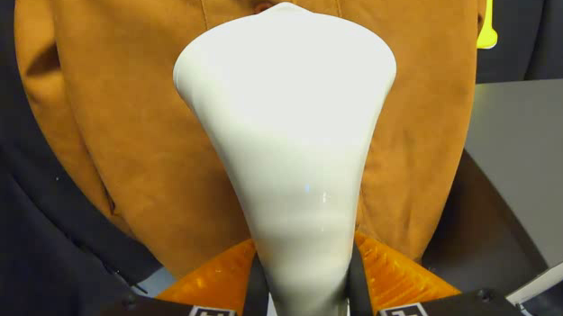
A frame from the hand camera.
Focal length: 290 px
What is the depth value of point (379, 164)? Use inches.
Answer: 9.9 in
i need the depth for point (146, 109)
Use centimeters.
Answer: 21.1 cm
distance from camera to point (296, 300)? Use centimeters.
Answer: 11.4 cm
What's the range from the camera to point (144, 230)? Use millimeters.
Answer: 272 mm
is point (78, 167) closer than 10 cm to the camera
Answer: no
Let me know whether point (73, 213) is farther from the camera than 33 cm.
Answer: yes
